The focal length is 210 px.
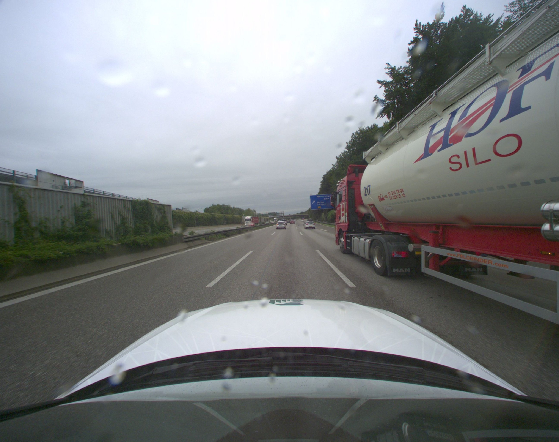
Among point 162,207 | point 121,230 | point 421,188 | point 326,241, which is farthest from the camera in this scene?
point 326,241

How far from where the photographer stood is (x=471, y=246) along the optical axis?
3263 mm

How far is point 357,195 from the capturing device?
808 cm

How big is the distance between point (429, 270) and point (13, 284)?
355 inches

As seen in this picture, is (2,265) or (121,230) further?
(121,230)

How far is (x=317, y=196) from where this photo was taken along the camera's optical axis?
72.9 m

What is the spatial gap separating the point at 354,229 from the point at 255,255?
4354 millimetres

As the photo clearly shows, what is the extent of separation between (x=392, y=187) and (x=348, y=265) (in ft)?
10.2

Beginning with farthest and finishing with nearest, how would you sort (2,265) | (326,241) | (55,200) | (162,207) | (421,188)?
(326,241)
(162,207)
(55,200)
(2,265)
(421,188)

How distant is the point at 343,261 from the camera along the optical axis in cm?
782

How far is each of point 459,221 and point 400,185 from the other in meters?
1.28

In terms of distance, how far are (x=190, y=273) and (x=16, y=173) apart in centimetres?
6525

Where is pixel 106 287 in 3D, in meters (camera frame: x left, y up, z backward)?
(4.21, -1.59, -4.97)

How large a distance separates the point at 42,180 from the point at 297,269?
71.7 meters

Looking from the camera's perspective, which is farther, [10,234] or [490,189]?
[10,234]

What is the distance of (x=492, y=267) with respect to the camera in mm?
4429

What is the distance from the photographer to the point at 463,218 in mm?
3595

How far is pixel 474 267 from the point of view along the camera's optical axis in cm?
326

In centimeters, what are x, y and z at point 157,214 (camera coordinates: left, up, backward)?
(701, 29, -1167)

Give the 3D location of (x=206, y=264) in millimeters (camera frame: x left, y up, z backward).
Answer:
(2796, -1604, -7607)

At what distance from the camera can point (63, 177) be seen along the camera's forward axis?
5467 cm

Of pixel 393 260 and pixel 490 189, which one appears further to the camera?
pixel 393 260

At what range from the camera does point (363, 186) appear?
26.7ft
